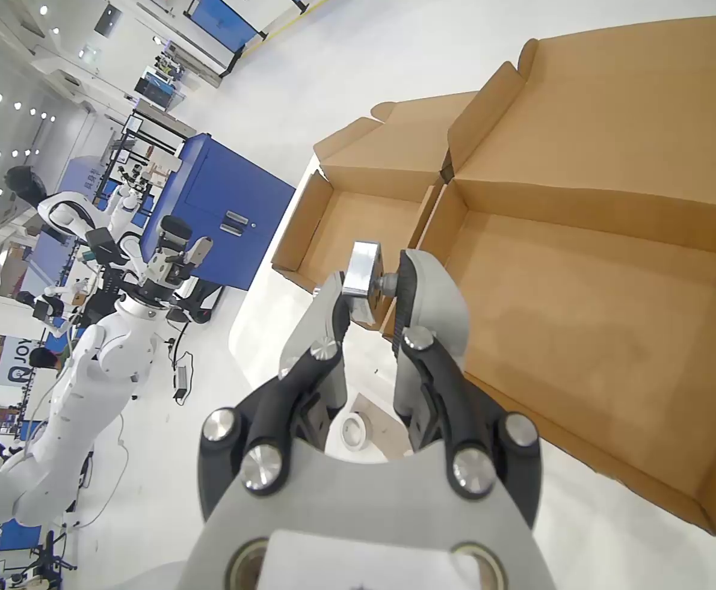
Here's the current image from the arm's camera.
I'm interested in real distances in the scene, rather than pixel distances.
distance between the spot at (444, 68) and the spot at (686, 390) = 1.87 meters.
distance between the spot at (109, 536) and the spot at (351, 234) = 4.03 meters.
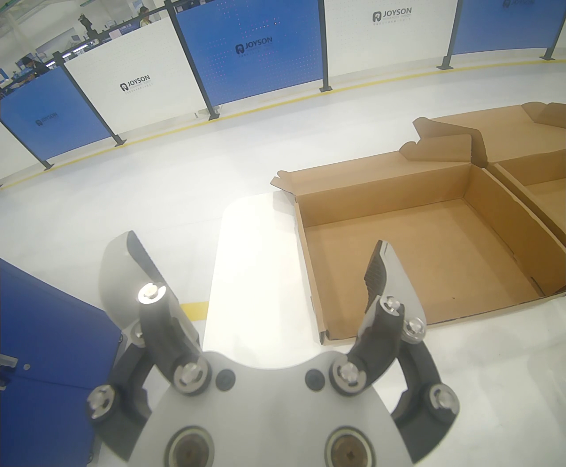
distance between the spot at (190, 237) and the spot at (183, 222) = 0.20 meters.
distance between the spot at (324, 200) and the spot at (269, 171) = 1.50 meters.
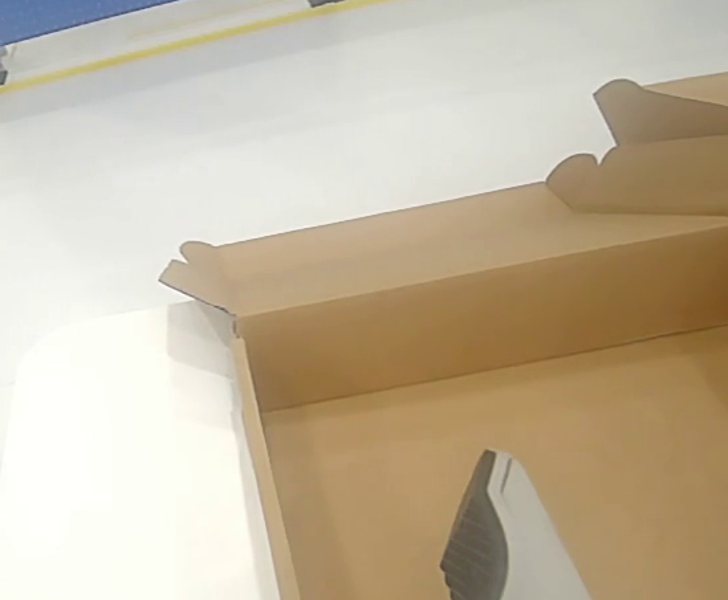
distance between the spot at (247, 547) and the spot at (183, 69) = 2.63 meters.
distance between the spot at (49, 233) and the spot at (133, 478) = 1.71 meters.
